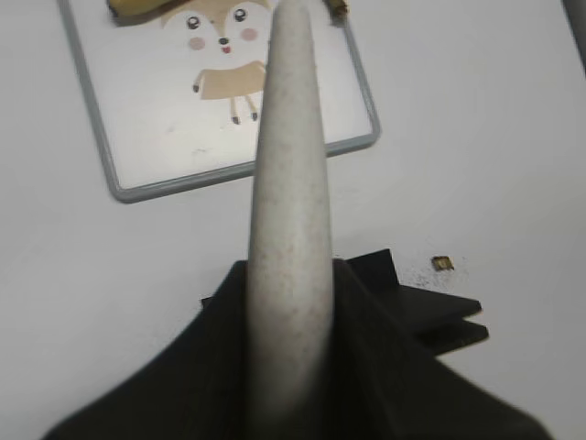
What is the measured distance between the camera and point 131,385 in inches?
2.66

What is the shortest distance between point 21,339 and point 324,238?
31.8 cm

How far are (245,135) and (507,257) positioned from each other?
0.823ft

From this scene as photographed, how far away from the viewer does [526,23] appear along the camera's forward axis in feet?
1.37

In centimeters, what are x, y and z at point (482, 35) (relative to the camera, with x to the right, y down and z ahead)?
(16.9, -15.1, 40.8)

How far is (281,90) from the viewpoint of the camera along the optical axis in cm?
10.4

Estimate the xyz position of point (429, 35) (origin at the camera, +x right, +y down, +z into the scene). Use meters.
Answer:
(0.119, -0.147, 0.397)

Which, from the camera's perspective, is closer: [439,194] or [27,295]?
[27,295]

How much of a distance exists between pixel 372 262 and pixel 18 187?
27.3 cm

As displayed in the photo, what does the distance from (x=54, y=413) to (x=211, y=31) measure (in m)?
0.31

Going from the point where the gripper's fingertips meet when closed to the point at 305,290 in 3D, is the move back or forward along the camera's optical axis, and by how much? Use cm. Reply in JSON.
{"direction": "back", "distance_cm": 3.5}

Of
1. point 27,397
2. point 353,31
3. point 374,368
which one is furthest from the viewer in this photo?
point 353,31

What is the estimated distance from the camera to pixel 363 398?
0.211 ft

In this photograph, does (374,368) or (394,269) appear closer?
(374,368)

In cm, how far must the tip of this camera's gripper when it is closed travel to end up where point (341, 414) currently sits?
3.7

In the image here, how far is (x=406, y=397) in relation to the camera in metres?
0.06

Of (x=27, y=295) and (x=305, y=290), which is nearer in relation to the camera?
(x=305, y=290)

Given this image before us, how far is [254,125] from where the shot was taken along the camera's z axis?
357 millimetres

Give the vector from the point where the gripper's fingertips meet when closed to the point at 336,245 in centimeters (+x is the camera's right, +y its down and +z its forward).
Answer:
(3.5, 0.9, 24.7)

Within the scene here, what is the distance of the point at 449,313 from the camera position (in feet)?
0.83

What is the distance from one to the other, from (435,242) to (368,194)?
71mm

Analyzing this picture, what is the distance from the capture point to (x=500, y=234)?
0.40 metres

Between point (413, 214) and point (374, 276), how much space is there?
0.205 feet

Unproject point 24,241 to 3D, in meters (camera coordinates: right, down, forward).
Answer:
(-0.195, 0.028, 0.326)

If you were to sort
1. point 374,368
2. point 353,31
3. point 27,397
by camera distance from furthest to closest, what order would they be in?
point 353,31 → point 27,397 → point 374,368

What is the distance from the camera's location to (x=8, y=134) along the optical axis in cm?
32.9

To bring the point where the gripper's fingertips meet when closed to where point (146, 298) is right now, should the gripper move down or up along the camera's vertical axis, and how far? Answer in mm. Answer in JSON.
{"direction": "down", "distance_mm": 46}
